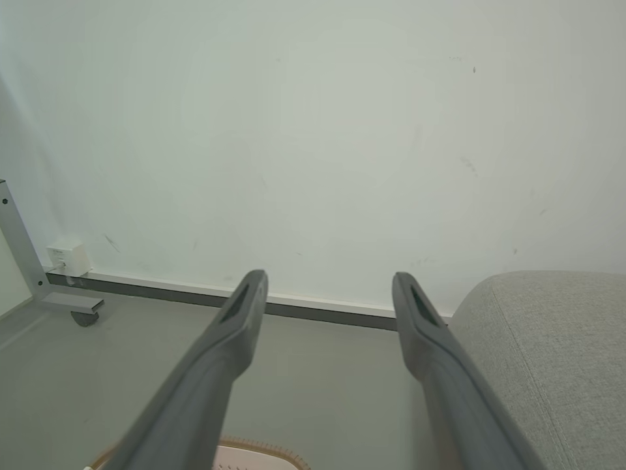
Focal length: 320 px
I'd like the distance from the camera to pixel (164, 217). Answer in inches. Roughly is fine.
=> 33 in
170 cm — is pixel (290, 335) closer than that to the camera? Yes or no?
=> yes
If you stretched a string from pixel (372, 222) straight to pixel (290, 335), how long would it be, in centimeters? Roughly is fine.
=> 36 cm
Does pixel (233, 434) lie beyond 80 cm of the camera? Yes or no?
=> no
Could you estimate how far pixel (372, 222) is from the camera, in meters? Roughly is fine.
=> 0.71 m
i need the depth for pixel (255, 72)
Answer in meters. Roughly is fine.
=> 0.65 m
